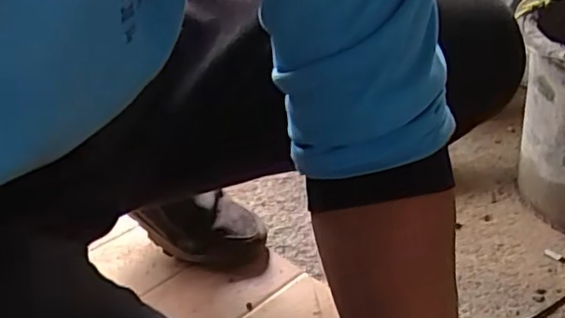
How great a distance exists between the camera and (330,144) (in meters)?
0.339

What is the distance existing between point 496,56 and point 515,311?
0.333 metres

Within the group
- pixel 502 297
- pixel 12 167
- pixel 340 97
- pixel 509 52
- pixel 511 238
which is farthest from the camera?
pixel 511 238

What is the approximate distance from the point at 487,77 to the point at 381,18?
24.1cm

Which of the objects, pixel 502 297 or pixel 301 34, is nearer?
pixel 301 34

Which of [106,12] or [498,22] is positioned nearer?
[106,12]

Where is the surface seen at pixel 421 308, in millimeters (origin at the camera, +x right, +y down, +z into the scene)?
(82, 88, 341)

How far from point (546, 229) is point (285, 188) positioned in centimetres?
37.6

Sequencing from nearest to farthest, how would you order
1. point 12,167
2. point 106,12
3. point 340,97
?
point 106,12 → point 12,167 → point 340,97

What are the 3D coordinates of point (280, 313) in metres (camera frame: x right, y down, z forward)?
(-0.002, 0.168, 0.644)

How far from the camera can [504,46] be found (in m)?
0.488

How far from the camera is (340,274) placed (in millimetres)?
366

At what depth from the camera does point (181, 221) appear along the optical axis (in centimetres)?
67.9

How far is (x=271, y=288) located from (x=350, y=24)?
0.435 meters

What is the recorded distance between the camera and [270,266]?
703mm

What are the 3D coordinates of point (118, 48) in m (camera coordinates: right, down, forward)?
(-0.071, -0.048, 0.278)

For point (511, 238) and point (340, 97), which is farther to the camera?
point (511, 238)

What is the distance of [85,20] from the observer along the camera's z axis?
0.835 ft

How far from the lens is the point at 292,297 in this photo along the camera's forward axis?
26.10 inches

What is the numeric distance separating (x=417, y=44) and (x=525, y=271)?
0.528 metres

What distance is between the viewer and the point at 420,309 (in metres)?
0.340

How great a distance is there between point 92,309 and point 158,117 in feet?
0.567

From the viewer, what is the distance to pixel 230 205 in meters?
0.736
